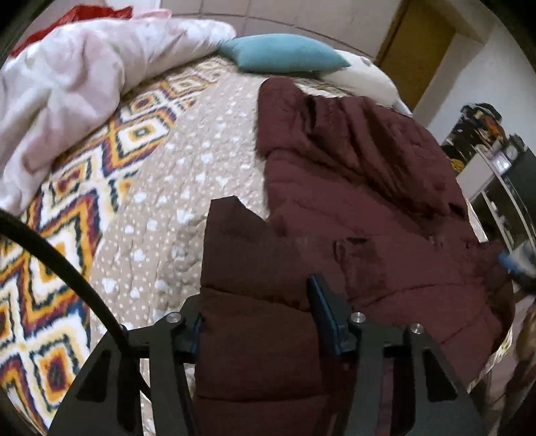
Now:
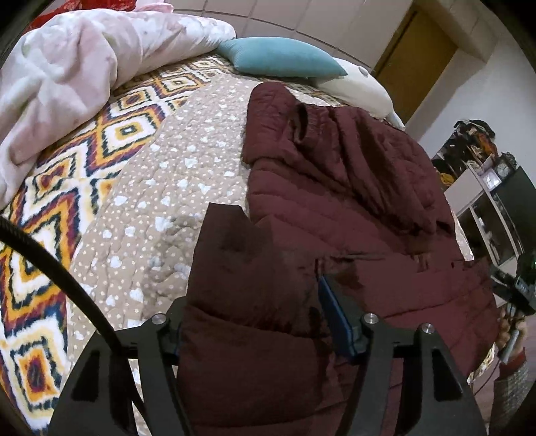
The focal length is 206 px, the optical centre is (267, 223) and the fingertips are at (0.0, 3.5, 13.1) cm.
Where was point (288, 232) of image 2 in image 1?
[306, 217]
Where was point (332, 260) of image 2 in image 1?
[349, 242]
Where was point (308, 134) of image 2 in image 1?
[318, 124]
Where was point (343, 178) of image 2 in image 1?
[355, 164]
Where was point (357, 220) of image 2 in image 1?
[371, 204]
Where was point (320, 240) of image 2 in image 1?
[336, 223]
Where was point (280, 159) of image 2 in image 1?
[293, 150]
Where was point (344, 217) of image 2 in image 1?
[359, 202]
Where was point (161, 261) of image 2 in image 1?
[185, 251]
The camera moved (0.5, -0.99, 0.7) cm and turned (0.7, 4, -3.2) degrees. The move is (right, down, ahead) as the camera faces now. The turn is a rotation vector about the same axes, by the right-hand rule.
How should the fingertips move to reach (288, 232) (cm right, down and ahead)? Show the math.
Same point in image 1: (306, 217)
Lens distortion: small
Without the rotation = (306, 217) rotated by (-0.7, -4, 3.2) degrees = (291, 221)
Shift in y = 221 − 232 = -11 px
Pixels from centre = 221 − 223 = -2 px
Depth = (focal length × move down − pixels from centre × move ahead) ÷ shift = (206 × (-0.99) − (-2) × 0.7) ÷ (-11) = (-203.94 − (-1.4)) ÷ (-11) = -202.54 ÷ (-11) = 18.4 cm
Right of the camera = (x − centre x) × depth ÷ focal length = (288 − 267) × 18.4 ÷ 206 = 1.9 cm
Down from the camera = (y − centre y) × depth ÷ focal length = (232 − 223) × 18.4 ÷ 206 = 0.8 cm
Offset = (right, down, depth) − fingertips = (1.9, 0.8, 18.4) − (0.0, 3.5, 13.1) = (1.9, -2.7, 5.3) cm
Between the fingers? no
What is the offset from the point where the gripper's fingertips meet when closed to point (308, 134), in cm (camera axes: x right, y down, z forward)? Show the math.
Same point in image 1: (318, 124)
Lens distortion: too large to triangulate
Estimated depth ≈ 23.1 cm
Right of the camera ≈ 5.1 cm
Down from the camera ≈ -10.9 cm
Offset = (right, down, depth) − fingertips = (5.1, -10.9, 23.1) − (0.0, 3.5, 13.1) = (5.1, -14.4, 10.0) cm
Between the fingers? no
